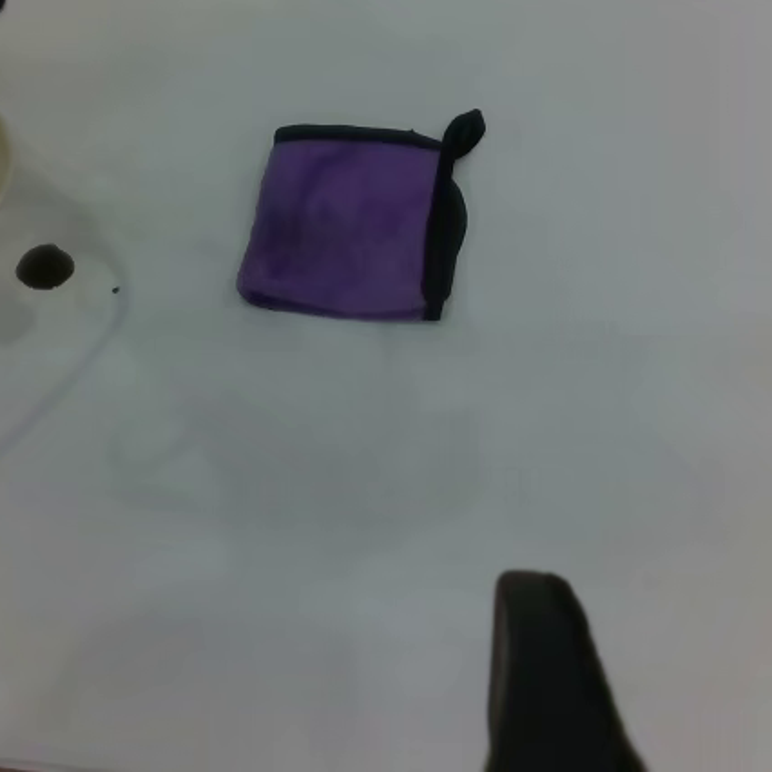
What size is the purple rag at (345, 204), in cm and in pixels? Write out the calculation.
True span ≈ 11.4 cm
Opposite edges: (261, 188), (464, 227)
Span in the image = sqrt((464 - 261)^2 + (227 - 188)^2) = 207 px
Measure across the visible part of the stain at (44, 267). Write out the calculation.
True span ≈ 3.1 cm
Opposite edges: (17, 267), (73, 267)
Span in the image = 73 - 17 = 56 px
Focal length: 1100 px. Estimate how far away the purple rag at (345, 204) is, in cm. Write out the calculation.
Depth = focal length * true span / span in the image = 1100 * 11.4 / 207 = 60.6 cm
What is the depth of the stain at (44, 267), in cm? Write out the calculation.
Depth = focal length * true span / span in the image = 1100 * 3.1 / 56 = 60.9 cm
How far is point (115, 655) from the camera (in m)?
0.487
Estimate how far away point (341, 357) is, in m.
0.559
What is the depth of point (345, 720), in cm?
46.4
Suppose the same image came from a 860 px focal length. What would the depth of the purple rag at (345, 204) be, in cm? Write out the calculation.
Depth = focal length * true span / span in the image = 860 * 11.4 / 207 = 47.4 cm
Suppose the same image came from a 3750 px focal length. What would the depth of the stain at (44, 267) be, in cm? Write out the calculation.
Depth = focal length * true span / span in the image = 3750 * 3.1 / 56 = 207.6 cm
